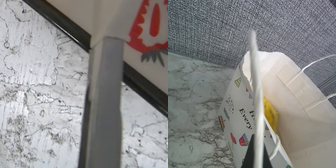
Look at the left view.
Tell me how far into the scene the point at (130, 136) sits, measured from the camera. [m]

0.17

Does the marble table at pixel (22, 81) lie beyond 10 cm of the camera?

Yes

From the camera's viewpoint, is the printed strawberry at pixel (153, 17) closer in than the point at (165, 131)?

Yes

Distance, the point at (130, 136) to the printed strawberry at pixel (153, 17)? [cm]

7

